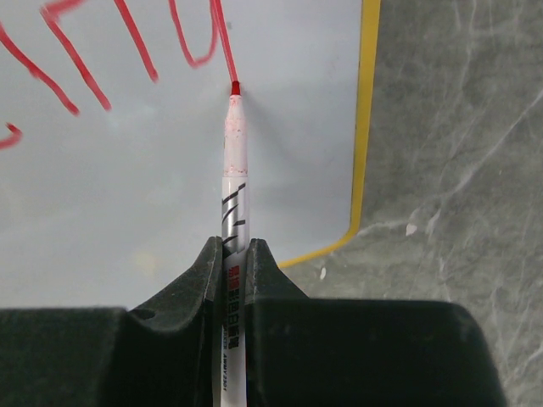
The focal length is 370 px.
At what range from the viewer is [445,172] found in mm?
284

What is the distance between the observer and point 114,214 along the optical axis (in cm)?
18.0

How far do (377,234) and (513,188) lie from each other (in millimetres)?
111

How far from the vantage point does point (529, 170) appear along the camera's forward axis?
0.946ft

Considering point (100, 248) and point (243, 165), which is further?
point (100, 248)

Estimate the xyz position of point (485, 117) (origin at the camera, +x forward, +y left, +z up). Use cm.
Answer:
(28.6, -16.3, 6.6)

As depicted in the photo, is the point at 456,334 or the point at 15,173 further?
the point at 15,173

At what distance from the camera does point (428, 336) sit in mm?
33

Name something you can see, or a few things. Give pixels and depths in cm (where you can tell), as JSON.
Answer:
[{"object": "board", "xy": [102, 195]}, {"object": "white marker", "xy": [233, 192], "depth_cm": 12.7}]

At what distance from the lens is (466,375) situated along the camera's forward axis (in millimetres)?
31

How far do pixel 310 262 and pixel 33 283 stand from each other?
0.600 feet

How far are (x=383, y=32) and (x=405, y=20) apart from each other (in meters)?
0.019

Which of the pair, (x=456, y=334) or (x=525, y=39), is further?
(x=525, y=39)

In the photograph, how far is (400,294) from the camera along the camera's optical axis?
11.17 inches

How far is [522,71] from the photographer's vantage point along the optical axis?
0.287m

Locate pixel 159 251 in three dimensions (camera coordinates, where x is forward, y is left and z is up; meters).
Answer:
(0.217, 0.067, -0.029)

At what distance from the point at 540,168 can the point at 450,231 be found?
0.280 ft

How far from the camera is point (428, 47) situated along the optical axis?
0.925 ft
